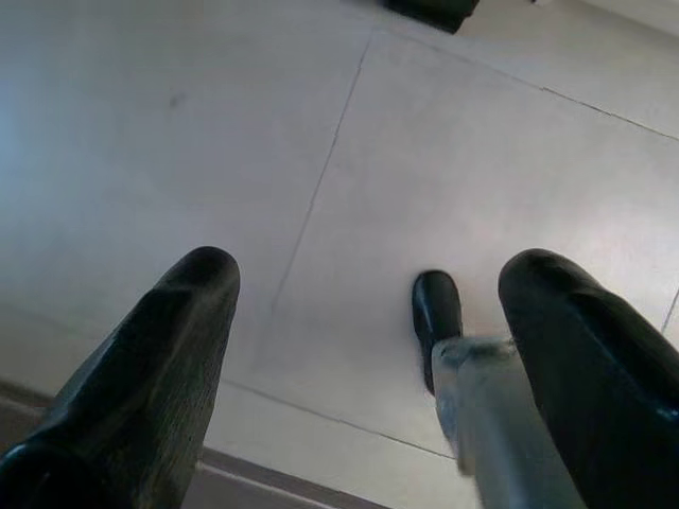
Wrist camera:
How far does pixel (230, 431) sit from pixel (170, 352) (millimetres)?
Best guess: 674 mm.
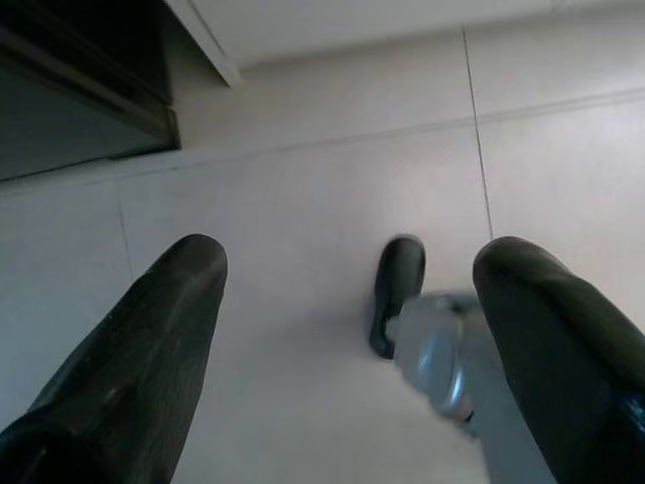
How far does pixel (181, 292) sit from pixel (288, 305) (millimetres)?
Best guess: 577 mm.
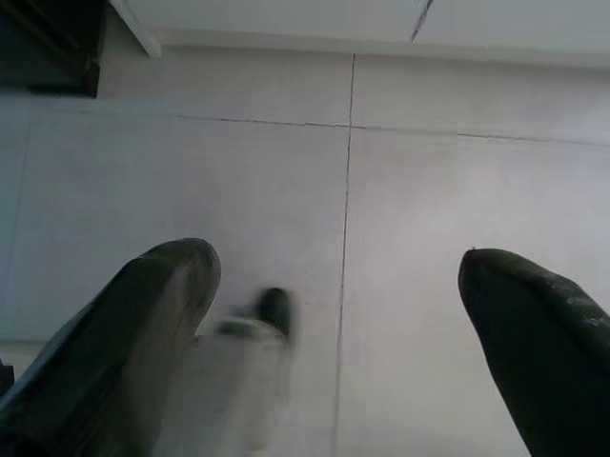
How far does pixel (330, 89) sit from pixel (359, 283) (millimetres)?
Best guess: 342 mm.
